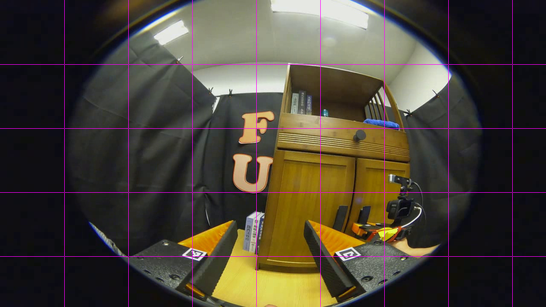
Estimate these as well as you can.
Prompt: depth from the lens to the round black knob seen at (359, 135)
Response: 15.3 inches or so.

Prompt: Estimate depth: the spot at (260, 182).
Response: Its depth is about 40.7 inches.

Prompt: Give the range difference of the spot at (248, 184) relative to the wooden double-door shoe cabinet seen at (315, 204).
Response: Roughly 25.3 inches farther from the camera.

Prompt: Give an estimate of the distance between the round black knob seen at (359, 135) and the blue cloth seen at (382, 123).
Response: It comes to 8.2 inches.

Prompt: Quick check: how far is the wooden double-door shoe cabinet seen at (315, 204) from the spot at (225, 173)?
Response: Looks like 33.8 inches.

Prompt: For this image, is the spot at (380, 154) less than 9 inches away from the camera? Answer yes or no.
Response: no

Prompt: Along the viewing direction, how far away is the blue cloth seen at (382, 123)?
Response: Around 17.0 inches.

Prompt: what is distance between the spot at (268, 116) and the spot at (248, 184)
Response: That's roughly 26.4 inches.

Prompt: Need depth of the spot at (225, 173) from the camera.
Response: It's roughly 42.5 inches from the lens.

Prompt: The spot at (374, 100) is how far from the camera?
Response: 26.9 inches.

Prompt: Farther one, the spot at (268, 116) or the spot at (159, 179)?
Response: The more distant is the spot at (268, 116).

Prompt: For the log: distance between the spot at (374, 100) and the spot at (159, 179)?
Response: Close to 58.1 inches.

